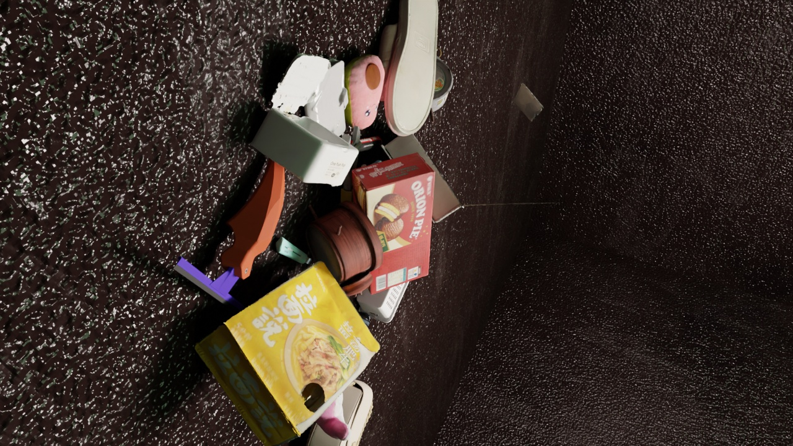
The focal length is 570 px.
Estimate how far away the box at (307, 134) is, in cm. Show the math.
Edge pixels: (343, 63), (292, 174)
Physical span parallel to the image plane ≈ 15.1 cm
Span in pixels = sqrt((343 - 292)^2 + (174 - 63)^2) = 122 px
Depth = focal length * physical span / span in pixels = 570 * 15.1 / 122 = 70.5 cm
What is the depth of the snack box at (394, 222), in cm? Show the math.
Edge pixels: (388, 159), (409, 281)
Physical span parallel to the image plane ≈ 20.1 cm
Span in pixels = sqrt((409 - 388)^2 + (281 - 159)^2) = 124 px
Depth = focal length * physical span / span in pixels = 570 * 20.1 / 124 = 92.4 cm
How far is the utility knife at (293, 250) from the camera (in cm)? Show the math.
Edge pixels: (276, 240), (309, 263)
Physical span parallel to the image plane ≈ 6.0 cm
Span in pixels = sqrt((309 - 276)^2 + (263 - 240)^2) = 40 px
Depth = focal length * physical span / span in pixels = 570 * 6.0 / 40 = 85.5 cm
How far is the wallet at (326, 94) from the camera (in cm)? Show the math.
Edge pixels: (339, 61), (339, 136)
Physical span parallel to the image plane ≈ 10.5 cm
Span in pixels = 136 - 61 = 75 px
Depth = focal length * physical span / span in pixels = 570 * 10.5 / 75 = 79.8 cm
